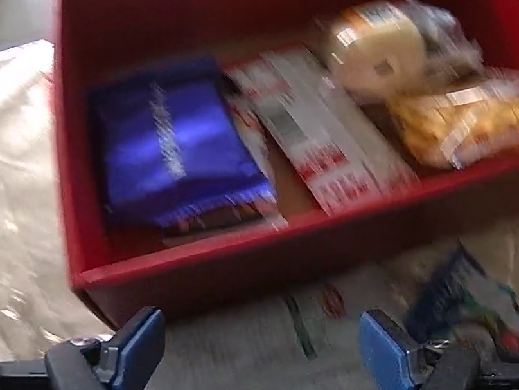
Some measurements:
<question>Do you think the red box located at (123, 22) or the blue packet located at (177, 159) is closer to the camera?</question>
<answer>In this photo, of the red box located at (123, 22) and the blue packet located at (177, 159), the one closer to the camera is the blue packet.</answer>
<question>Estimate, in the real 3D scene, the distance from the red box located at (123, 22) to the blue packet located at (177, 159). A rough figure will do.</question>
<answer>Measured in 3D, the distance from the red box located at (123, 22) to the blue packet located at (177, 159) is 10 centimeters.</answer>
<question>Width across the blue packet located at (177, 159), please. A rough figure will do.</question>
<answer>The estimated width of the blue packet located at (177, 159) is 7 centimeters.</answer>
